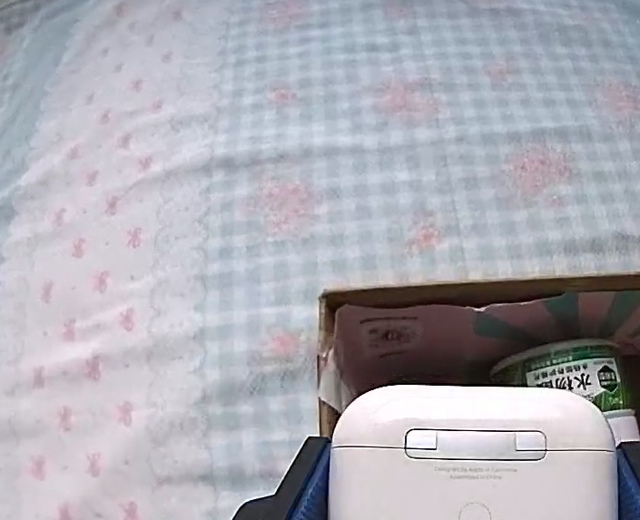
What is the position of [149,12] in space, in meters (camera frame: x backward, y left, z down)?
(-0.501, 0.182, -0.242)

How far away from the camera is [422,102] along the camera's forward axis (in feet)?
1.300

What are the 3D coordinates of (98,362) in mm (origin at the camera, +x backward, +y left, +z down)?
(-340, 147, 61)

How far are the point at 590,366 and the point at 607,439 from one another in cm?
15.2

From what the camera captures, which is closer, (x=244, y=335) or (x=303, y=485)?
(x=303, y=485)

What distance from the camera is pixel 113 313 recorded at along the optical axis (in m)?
0.354

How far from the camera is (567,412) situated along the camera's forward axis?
96 millimetres

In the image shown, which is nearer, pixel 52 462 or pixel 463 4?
pixel 52 462

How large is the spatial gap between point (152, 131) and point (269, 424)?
248 mm

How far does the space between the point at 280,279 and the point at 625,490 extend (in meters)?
0.273

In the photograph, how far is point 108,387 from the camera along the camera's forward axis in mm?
331

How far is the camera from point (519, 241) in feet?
1.096

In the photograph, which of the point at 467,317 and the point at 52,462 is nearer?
the point at 467,317

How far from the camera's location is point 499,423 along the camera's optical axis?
0.317 feet

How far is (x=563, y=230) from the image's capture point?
332 mm

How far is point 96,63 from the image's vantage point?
479 mm

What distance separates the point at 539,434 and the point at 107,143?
1.366 feet

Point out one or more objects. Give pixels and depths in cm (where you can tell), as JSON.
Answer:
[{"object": "white earbud case", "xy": [470, 490], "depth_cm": 9.2}, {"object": "blue-and-pink checked cover", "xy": [293, 136], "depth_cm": 39.9}, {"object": "green-labelled jar", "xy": [566, 379]}]
